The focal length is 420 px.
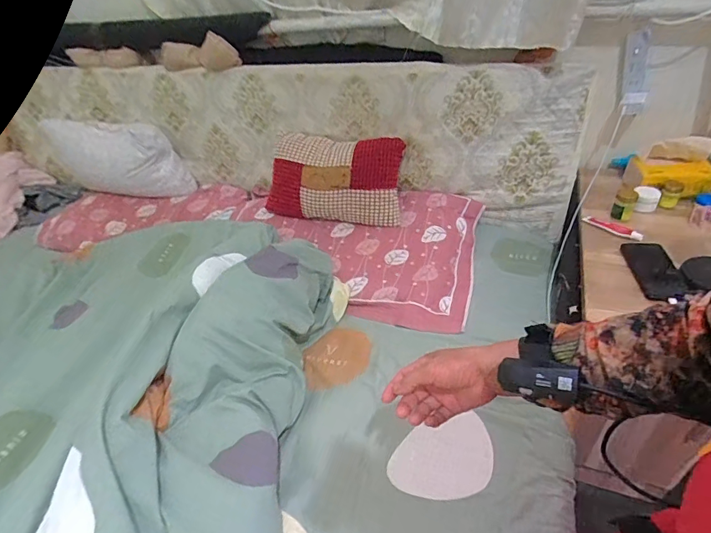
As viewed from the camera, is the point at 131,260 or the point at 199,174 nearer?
the point at 131,260

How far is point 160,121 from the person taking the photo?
1429 mm

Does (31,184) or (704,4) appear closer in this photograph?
(704,4)

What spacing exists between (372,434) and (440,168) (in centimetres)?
74.6

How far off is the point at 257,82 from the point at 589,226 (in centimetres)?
100.4

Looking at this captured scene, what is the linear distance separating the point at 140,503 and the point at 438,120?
1054 mm

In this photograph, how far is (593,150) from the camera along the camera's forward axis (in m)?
1.114

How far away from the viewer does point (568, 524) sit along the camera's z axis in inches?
26.18

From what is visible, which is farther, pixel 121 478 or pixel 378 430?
pixel 378 430

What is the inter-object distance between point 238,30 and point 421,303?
3.251 feet

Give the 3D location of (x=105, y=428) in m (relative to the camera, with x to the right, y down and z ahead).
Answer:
(-0.412, 0.266, 0.686)

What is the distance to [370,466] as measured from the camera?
29.82 inches

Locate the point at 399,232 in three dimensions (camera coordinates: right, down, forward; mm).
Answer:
(122, -94, 1166)

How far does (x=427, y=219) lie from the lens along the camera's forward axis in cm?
117.9

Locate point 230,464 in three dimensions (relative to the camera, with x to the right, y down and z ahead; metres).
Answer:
(-0.206, 0.326, 0.687)

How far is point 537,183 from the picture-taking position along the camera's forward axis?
1.115 metres

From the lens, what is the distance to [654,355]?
1.174 feet

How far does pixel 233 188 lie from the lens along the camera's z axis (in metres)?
1.436

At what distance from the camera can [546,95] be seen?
1016mm

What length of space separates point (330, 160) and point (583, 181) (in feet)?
2.519

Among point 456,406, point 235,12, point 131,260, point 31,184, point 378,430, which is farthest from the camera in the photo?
point 31,184

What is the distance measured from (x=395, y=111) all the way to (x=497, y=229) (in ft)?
1.453

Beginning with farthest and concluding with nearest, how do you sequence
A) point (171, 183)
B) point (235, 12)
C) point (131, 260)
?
point (171, 183) → point (235, 12) → point (131, 260)
